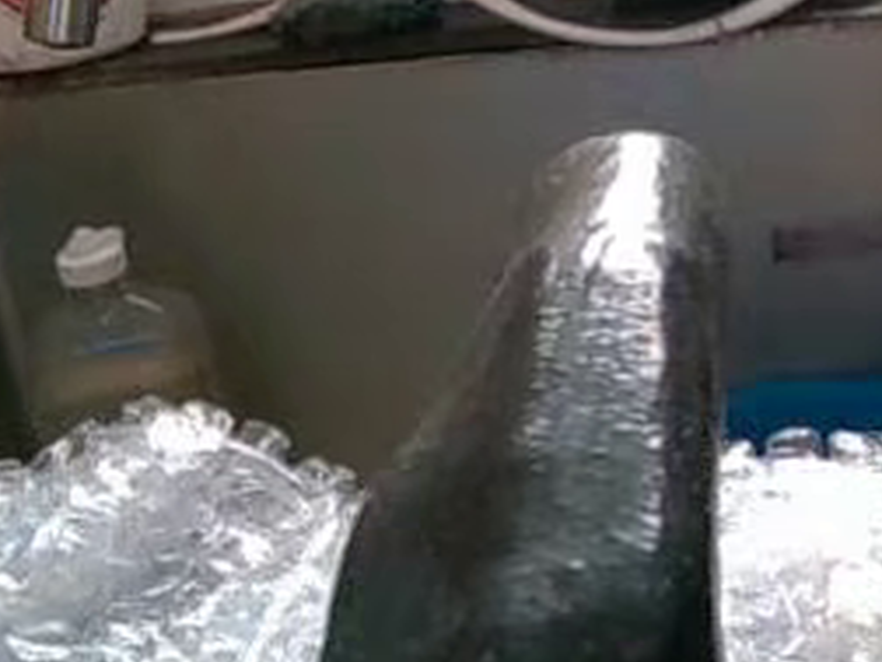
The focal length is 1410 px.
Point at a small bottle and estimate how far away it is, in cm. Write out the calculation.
Position in the image: (120, 341)
Edges: (34, 342), (193, 301)
Size in the image = √((193 - 34)² + (342 - 301)²) = 164 px
Real size ≈ 6.9 cm
Distance from the camera = focal length · real size / size in the image = 1410 · 6.9 / 164 = 59.3 cm
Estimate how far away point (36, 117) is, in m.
0.638
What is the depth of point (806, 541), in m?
0.166
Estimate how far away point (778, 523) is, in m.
0.171
